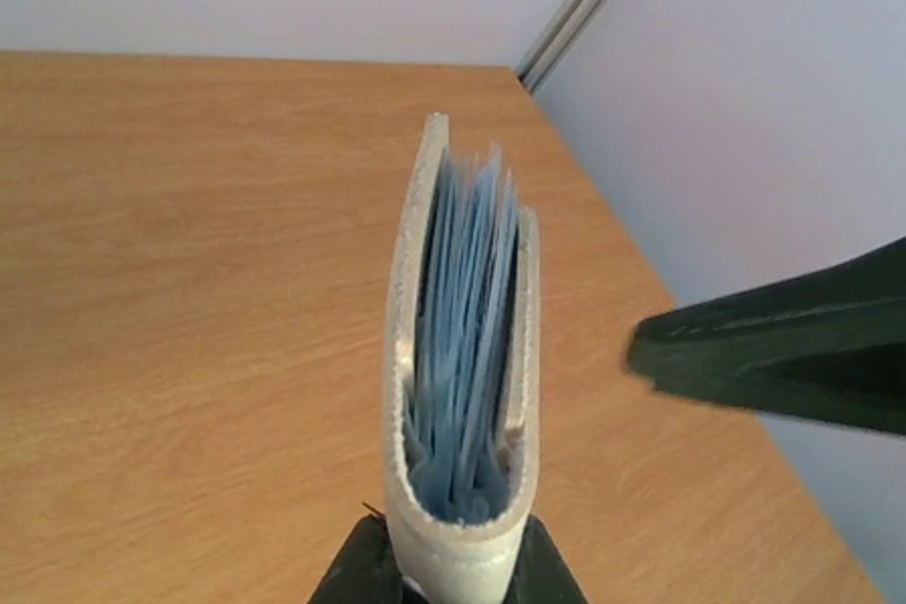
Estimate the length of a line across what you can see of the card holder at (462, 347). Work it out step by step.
True span ~ 1.5 cm
Edge pixels: (385, 440), (536, 440)
Span in pixels = 536 - 385 = 151 px
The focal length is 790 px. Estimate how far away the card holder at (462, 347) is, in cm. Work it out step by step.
Depth = focal length * true span / span in pixels = 790 * 1.5 / 151 = 7.8 cm
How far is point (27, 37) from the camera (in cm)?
60.0
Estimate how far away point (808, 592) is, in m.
0.677
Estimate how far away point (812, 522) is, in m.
0.734
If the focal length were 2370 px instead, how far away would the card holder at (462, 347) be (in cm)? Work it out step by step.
Depth = focal length * true span / span in pixels = 2370 * 1.5 / 151 = 23.5 cm
